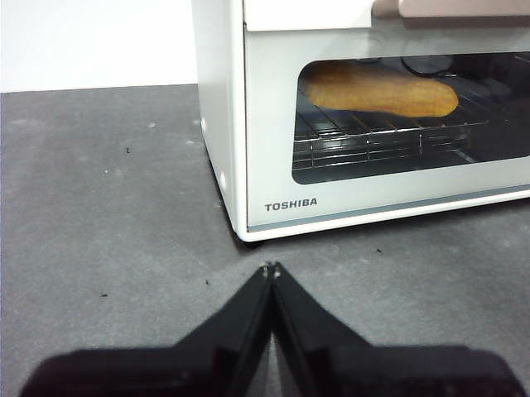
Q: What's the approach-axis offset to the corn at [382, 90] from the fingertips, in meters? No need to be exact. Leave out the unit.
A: 0.16
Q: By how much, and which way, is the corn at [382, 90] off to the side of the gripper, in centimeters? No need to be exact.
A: right 7
